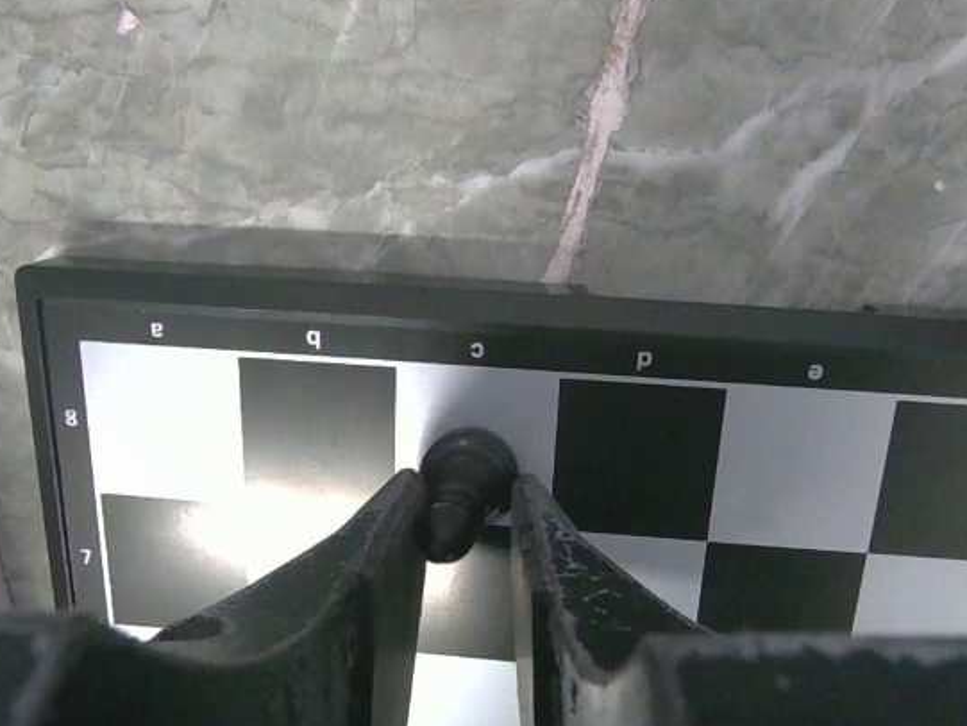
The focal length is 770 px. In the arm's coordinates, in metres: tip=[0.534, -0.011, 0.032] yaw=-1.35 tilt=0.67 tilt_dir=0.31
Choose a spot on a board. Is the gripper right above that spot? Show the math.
Board: at (832, 485)
Where the gripper would land: (468, 483)
Offset right in the picture ≈ 0.071 m
Offset up in the picture ≈ 0.000 m
Picture right, in the arm's axes = (cos(yaw), sin(yaw)) = (cos(-1.35), sin(-1.35)) = (0.219, -0.976)
Picture up, in the arm's axes = (-sin(yaw), cos(yaw)) = (0.976, 0.219)
Move = offset right × picture right + offset up × picture up = 0.071 × (0.219, -0.976) + 0.000 × (0.976, 0.219) = (0.016, -0.069) m
New position = tip + move = (0.534, -0.011) + (0.016, -0.069) = (0.550, -0.080) m
Distance to move = √(0.016² + (-0.069)²) = 0.071 m
Lined up (within 0.02 m)? 0.071 ≥ 0.02, so no
